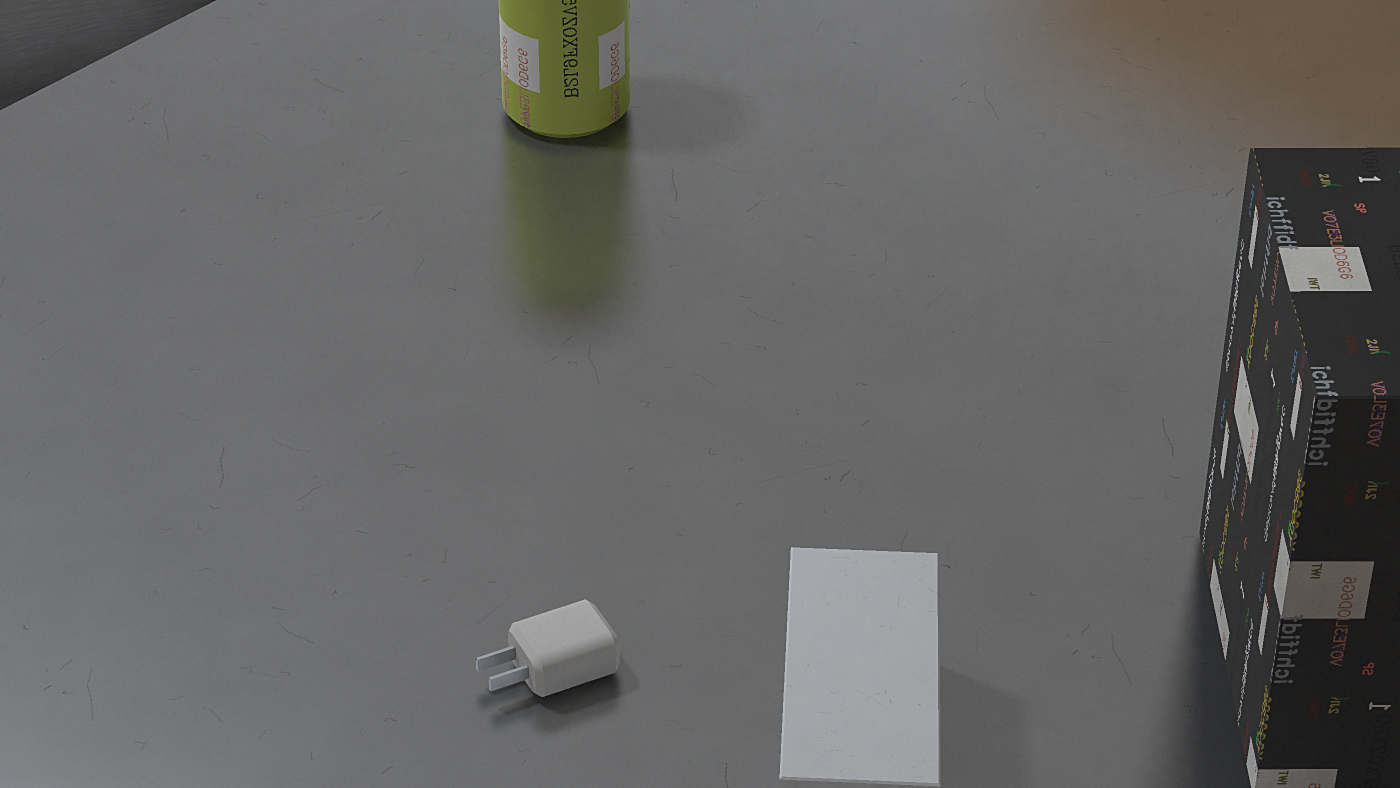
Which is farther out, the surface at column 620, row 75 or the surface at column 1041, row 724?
the surface at column 620, row 75
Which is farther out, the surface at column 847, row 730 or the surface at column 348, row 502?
the surface at column 348, row 502
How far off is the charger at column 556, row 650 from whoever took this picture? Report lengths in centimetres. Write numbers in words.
one hundred twenty-nine centimetres
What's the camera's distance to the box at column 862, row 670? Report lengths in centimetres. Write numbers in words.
one hundred twenty-two centimetres
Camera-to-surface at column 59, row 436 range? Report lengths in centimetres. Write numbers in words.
one hundred forty-three centimetres
